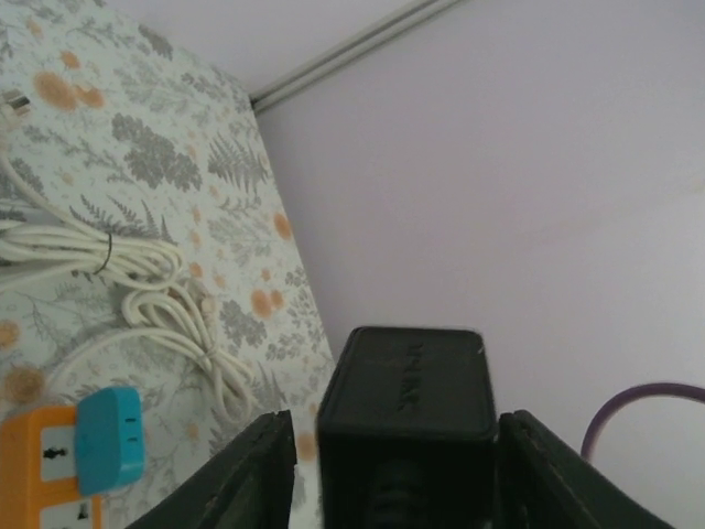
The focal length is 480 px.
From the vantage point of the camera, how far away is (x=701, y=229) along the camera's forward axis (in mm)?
608

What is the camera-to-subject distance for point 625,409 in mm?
647

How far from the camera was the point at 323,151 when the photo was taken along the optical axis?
0.846m

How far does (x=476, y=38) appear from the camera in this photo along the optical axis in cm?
73.6

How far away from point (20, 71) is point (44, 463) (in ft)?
1.143

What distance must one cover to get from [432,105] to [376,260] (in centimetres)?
27.0

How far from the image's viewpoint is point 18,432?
32.5cm

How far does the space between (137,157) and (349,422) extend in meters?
0.545

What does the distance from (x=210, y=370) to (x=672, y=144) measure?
2.159ft

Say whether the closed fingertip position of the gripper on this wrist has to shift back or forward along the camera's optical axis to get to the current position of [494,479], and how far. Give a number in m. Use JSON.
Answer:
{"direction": "back", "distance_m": 0.017}

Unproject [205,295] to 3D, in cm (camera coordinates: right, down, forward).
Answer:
(-14.9, 3.2, 49.8)

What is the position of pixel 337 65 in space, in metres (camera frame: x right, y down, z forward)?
(-0.025, -0.342, 0.821)

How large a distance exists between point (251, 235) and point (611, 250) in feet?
1.689

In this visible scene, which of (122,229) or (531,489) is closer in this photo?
(531,489)

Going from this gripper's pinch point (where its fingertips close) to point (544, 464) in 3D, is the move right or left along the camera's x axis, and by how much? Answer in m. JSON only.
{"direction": "right", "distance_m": 0.019}

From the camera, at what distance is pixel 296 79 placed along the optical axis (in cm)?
85.0

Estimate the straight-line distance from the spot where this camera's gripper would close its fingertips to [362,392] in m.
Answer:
0.014

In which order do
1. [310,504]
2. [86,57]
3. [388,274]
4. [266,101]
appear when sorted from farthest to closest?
[266,101] > [388,274] > [310,504] > [86,57]

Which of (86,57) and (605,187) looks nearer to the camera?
(86,57)

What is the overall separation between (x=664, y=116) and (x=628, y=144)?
0.059 m

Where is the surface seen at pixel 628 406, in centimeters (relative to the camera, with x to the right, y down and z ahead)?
(39.0, 20.0, 64.5)

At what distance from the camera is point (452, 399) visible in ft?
0.280

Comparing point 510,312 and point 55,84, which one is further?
point 510,312

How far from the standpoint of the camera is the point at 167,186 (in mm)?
573

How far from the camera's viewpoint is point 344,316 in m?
0.825

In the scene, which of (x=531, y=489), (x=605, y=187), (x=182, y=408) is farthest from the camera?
(x=605, y=187)

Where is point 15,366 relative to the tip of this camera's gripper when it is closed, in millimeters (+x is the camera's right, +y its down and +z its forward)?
(-251, 39, 264)
